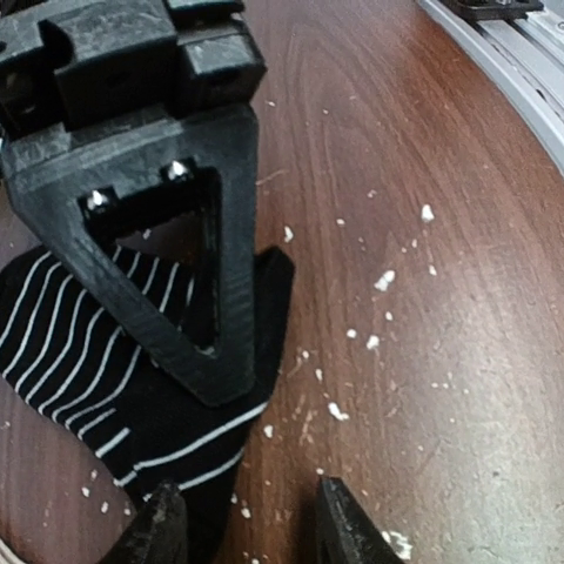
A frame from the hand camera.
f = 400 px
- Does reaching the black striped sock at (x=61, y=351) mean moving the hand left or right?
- For the black striped sock at (x=61, y=351), it's left.
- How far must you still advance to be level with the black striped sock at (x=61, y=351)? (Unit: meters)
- Looks like 0.057 m.
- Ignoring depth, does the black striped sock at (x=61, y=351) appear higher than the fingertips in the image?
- Yes.
